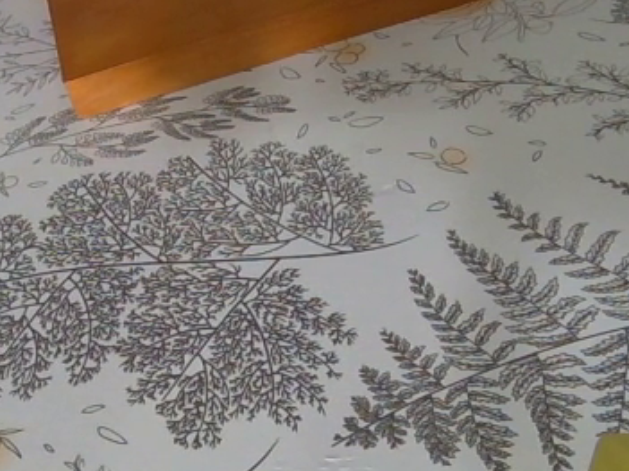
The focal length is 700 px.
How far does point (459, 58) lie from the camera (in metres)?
0.257

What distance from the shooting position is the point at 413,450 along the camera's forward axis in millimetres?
167

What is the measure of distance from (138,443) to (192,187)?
0.286ft

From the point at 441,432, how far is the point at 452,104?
0.382 ft

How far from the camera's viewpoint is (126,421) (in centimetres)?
17.4

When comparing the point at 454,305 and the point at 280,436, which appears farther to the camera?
the point at 454,305

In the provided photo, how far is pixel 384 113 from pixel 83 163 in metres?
0.105

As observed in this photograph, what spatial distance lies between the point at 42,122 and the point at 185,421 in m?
0.138

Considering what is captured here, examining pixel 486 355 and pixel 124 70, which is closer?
pixel 486 355

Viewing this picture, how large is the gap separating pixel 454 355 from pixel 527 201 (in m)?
0.057

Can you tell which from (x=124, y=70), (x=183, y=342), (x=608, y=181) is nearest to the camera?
(x=183, y=342)

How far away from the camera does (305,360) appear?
0.602ft

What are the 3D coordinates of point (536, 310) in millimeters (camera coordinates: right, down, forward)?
(57, 19, 189)

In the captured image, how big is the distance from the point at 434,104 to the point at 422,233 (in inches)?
2.23

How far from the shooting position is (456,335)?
186mm

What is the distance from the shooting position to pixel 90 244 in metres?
0.212

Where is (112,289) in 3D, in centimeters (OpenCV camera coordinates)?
(-6.0, 1.6, 20.1)

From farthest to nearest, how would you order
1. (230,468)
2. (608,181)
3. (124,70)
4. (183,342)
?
1. (124,70)
2. (608,181)
3. (183,342)
4. (230,468)

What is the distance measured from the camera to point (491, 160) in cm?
22.4

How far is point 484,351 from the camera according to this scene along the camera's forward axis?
183 millimetres

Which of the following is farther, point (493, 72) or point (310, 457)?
point (493, 72)

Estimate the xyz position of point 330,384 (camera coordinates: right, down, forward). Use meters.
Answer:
(0.004, 0.037, 0.179)

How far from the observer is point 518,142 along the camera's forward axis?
0.228 m
